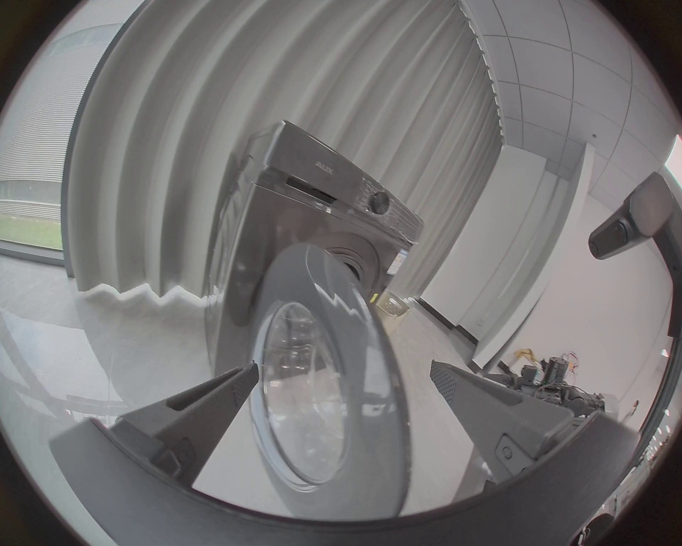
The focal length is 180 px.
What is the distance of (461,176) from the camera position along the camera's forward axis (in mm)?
1575

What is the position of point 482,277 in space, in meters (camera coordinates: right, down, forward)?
(1.956, 0.075, 2.145)

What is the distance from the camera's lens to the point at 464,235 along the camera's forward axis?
2.307 meters

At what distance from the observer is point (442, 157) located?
1.261 metres

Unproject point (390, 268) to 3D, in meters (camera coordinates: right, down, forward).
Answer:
(0.186, -0.014, 0.669)

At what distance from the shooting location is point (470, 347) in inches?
81.04

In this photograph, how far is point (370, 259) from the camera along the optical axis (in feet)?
1.914

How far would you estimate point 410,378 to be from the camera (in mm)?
1082

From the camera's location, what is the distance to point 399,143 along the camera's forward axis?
957 millimetres

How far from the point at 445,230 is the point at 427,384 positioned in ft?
5.632

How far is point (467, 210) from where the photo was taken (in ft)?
6.993

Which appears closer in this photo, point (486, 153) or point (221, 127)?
point (221, 127)

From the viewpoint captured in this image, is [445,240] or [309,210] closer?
[309,210]

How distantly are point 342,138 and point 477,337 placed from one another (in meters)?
2.914

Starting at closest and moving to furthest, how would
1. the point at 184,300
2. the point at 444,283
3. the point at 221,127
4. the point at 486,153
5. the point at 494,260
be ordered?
the point at 221,127 → the point at 184,300 → the point at 486,153 → the point at 494,260 → the point at 444,283

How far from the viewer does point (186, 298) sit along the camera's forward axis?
2.546ft

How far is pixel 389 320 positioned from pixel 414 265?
1.157 meters

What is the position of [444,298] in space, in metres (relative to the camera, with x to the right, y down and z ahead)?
(1.547, 0.391, 2.490)

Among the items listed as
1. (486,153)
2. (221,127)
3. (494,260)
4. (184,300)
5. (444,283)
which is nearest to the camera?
(221,127)

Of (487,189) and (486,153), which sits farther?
(487,189)

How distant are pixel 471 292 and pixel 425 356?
57.65 inches

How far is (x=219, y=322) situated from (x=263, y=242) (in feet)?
0.771

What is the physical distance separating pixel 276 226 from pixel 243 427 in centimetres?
65.7
